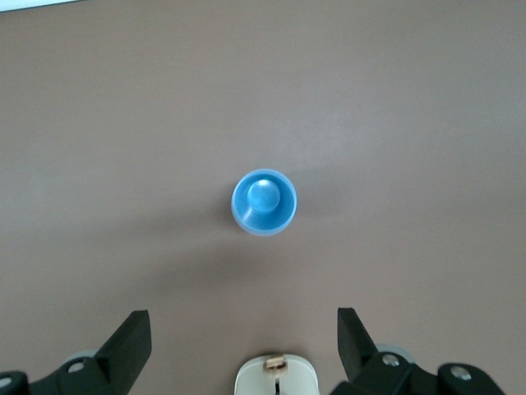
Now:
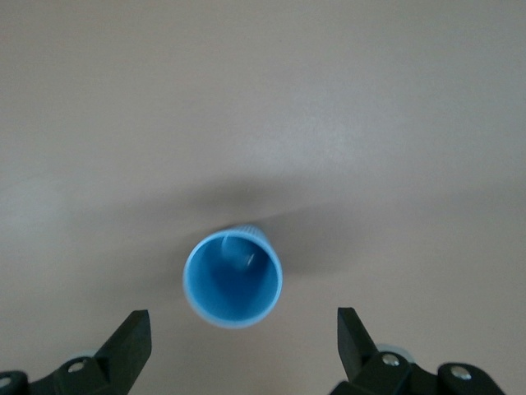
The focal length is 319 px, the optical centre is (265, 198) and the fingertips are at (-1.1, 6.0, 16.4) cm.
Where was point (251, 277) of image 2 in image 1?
[273, 212]
